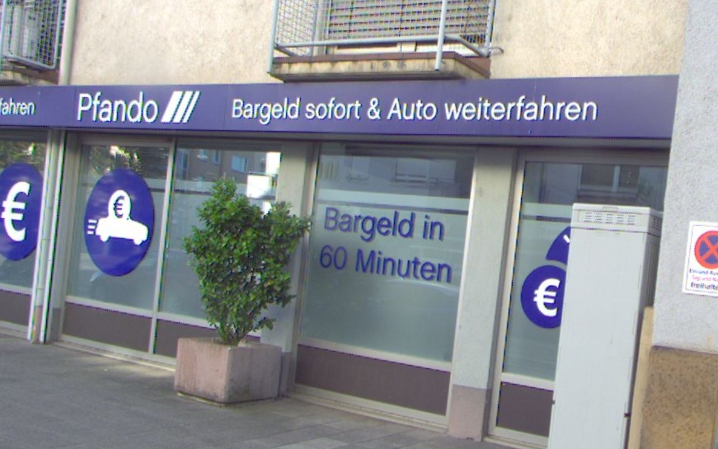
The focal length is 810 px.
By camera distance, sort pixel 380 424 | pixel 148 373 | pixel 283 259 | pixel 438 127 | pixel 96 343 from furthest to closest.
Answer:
pixel 96 343 > pixel 148 373 > pixel 283 259 > pixel 380 424 > pixel 438 127

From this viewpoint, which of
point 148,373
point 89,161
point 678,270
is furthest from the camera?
point 89,161

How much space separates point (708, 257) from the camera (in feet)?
14.4

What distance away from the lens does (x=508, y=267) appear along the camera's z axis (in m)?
6.80

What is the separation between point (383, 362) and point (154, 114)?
11.4 feet

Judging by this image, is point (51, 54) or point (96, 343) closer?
point (96, 343)

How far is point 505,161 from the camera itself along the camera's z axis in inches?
269

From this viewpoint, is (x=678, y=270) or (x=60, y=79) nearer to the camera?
(x=678, y=270)

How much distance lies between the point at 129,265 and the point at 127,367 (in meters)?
1.16

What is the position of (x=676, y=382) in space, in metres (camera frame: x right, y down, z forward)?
(1.80, 0.86, 4.36)

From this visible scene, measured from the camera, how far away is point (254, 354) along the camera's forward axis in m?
7.53

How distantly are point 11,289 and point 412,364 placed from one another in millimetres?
6149

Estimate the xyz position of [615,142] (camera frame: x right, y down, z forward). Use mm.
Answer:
(1932, -611, 5997)

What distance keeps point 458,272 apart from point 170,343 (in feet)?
12.1

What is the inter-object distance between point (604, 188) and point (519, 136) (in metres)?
3.07

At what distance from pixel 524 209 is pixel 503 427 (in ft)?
5.84

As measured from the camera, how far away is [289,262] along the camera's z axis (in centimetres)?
792

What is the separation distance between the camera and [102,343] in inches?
390

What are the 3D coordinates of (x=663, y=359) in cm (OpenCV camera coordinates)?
(174, 74, 442)

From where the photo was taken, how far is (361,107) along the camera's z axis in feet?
23.7

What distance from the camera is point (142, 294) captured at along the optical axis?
9599 millimetres

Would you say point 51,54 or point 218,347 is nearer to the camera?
point 218,347

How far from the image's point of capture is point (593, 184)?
28.4 ft
